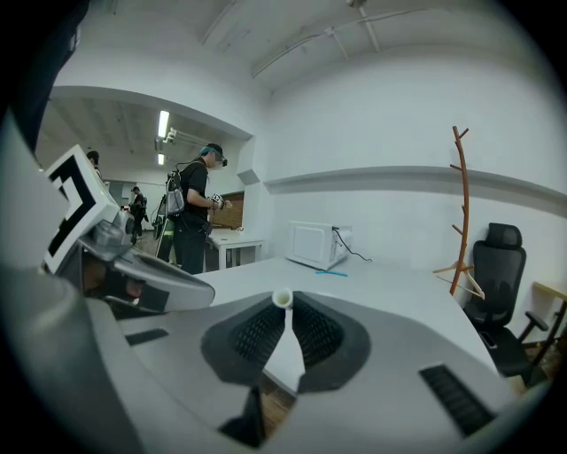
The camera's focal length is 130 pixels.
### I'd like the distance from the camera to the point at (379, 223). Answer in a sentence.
The camera is separated from the point at (379, 223) by 3.2 feet.

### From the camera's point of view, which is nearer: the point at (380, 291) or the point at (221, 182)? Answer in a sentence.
The point at (380, 291) and the point at (221, 182) differ in depth, and the closer of them is the point at (380, 291).

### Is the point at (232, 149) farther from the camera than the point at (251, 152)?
Yes

